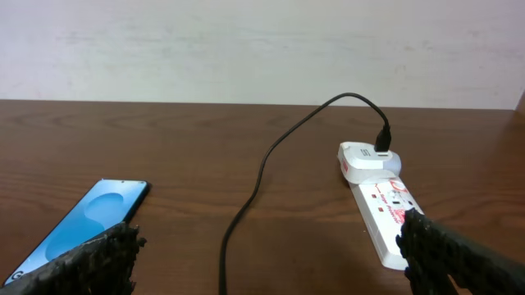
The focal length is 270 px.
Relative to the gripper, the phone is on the left.
